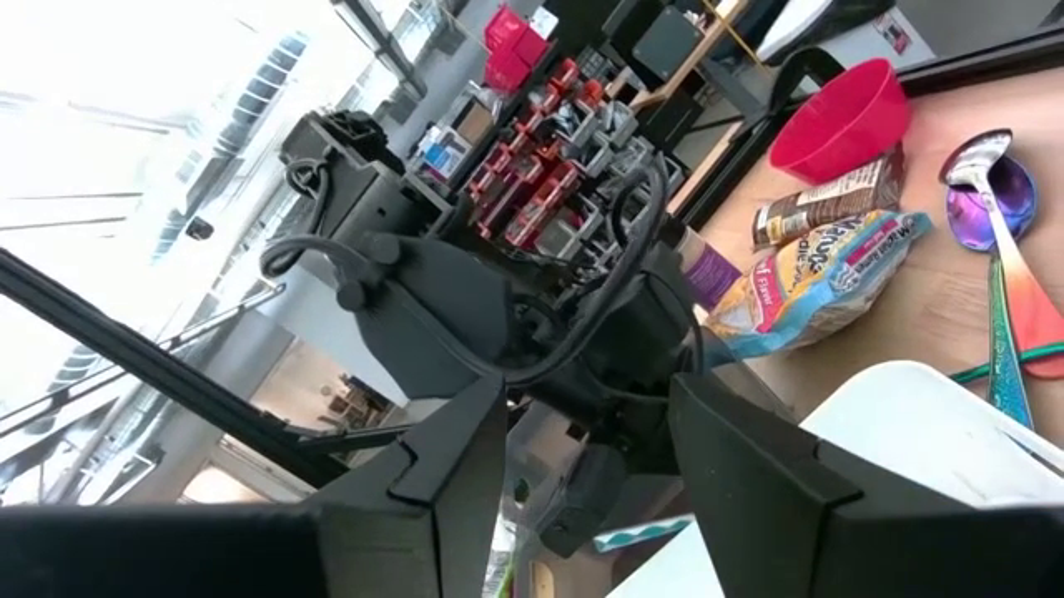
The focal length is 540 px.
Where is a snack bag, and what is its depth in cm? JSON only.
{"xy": [810, 288], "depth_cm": 30.0}
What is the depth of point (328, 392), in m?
4.83
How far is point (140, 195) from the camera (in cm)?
374.4
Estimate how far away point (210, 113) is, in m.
3.65
